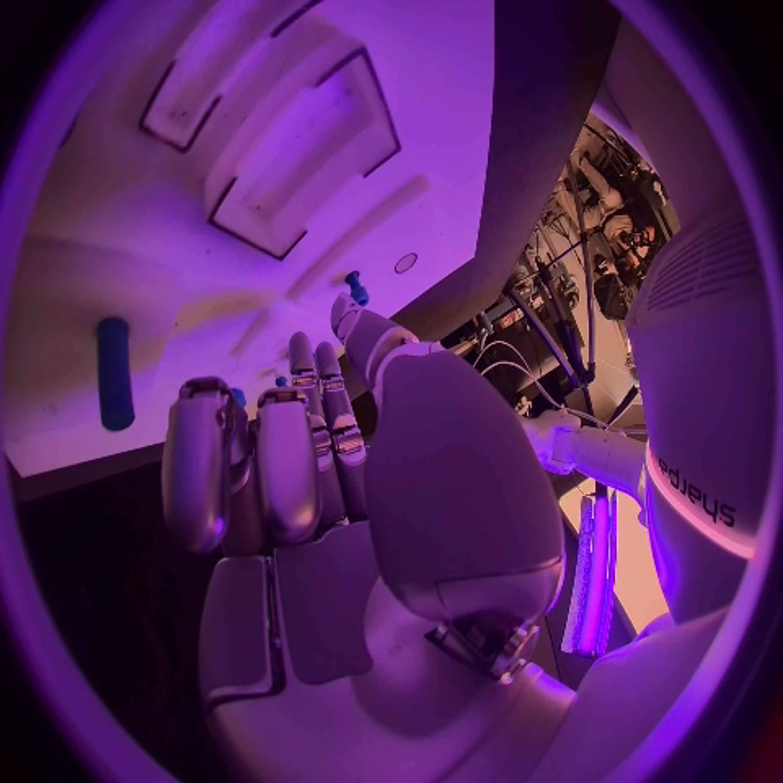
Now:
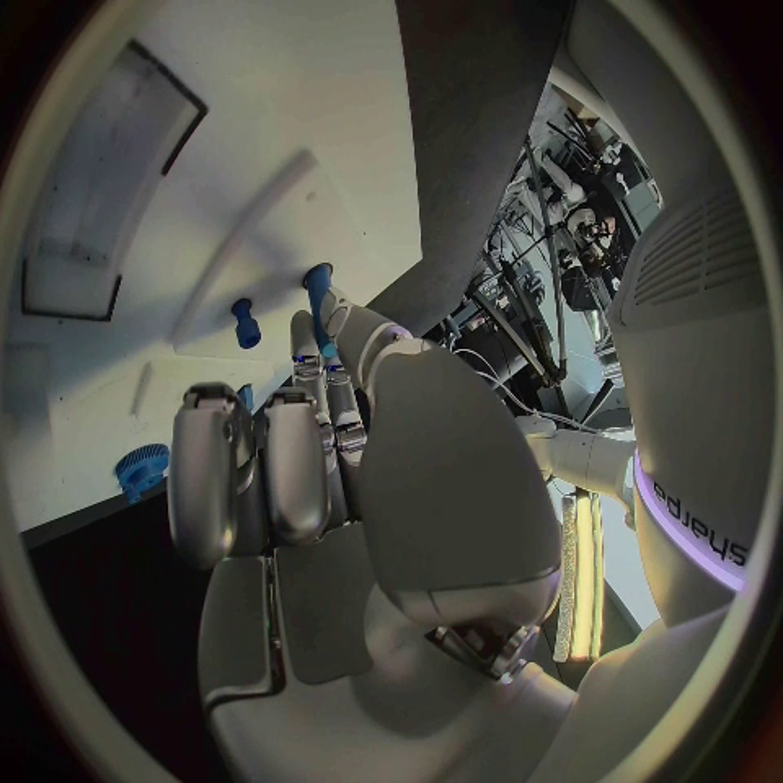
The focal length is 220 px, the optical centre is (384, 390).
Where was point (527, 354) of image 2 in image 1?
[559, 355]
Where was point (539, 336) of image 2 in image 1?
[570, 338]
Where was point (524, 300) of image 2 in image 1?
[558, 302]
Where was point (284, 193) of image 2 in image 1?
[403, 200]
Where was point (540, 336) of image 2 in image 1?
[572, 338]
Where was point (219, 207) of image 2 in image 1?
[362, 201]
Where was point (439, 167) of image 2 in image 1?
[499, 188]
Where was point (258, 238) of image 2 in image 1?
[380, 228]
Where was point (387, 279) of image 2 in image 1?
[446, 271]
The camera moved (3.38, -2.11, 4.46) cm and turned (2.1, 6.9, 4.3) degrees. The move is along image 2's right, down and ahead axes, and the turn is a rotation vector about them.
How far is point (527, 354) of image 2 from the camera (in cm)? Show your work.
Match in image 1: (559, 355)
Lens distortion: too large to triangulate
Depth ≈ 55.9 cm
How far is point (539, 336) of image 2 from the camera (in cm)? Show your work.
Match in image 1: (570, 338)
Lens distortion: too large to triangulate
Depth ≈ 55.6 cm
